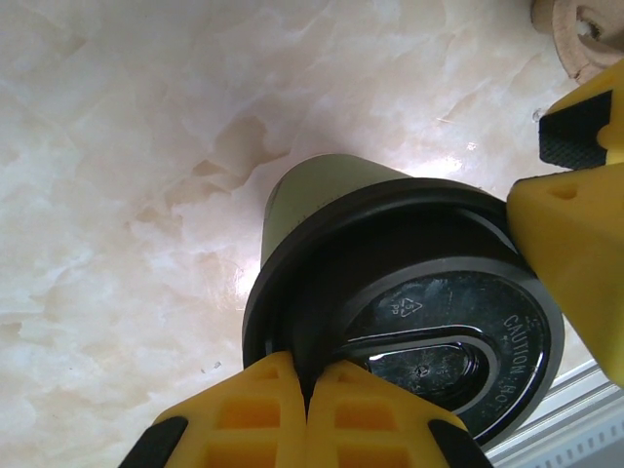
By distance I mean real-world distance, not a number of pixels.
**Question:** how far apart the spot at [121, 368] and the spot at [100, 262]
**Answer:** 69 millimetres.

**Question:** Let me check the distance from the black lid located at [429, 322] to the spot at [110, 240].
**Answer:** 160 millimetres.

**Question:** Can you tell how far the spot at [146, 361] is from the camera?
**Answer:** 221 millimetres.

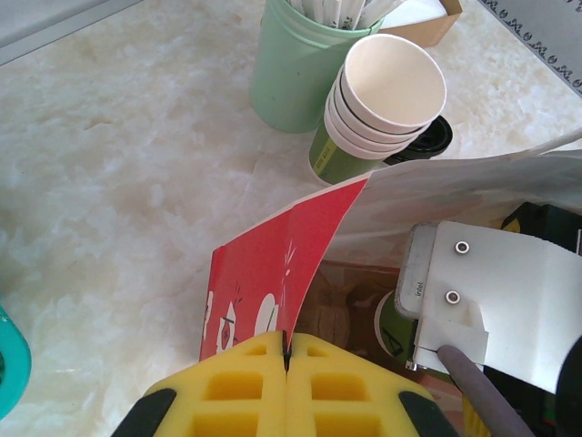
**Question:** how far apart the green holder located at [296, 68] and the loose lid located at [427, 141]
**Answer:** 185 millimetres.

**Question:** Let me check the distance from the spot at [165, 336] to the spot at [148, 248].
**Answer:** 88 millimetres.

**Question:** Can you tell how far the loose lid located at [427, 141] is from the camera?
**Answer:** 419 millimetres.

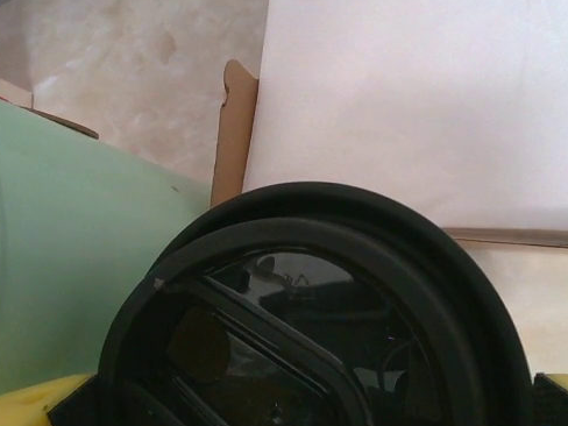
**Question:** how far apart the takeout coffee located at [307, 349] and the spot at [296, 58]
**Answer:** 137 millimetres.

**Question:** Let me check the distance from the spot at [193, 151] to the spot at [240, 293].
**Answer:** 168 millimetres.

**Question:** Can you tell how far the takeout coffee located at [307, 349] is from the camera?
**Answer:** 78 millimetres.

